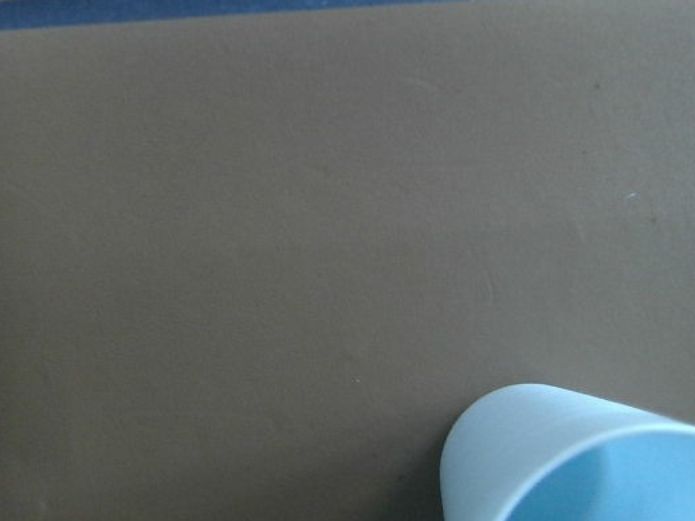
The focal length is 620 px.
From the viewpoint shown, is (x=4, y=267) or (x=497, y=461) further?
(x=4, y=267)

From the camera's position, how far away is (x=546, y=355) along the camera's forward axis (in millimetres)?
208

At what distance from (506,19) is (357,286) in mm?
102

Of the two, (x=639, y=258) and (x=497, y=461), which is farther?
(x=639, y=258)

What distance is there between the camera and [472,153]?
8.17 inches

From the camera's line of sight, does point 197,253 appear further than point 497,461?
Yes

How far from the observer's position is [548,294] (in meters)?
0.208

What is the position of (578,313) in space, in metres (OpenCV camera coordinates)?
(0.077, 0.018, 0.208)

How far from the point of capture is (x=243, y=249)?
0.205 metres

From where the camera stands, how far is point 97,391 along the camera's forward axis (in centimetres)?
20.3

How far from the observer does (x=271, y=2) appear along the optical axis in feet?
0.676

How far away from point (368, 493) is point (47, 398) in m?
0.109

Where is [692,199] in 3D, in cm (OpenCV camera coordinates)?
(11.5, -2.0, 20.9)

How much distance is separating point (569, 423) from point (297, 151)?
4.58 inches

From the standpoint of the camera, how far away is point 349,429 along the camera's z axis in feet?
0.674

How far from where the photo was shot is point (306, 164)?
206mm

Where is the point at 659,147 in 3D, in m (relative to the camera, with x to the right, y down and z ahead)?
(0.104, -0.038, 0.209)

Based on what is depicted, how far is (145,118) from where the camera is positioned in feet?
0.670

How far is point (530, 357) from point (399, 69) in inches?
4.13

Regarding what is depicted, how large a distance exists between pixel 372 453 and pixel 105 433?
0.088 metres

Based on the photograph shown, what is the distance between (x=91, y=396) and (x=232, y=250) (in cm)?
6.6
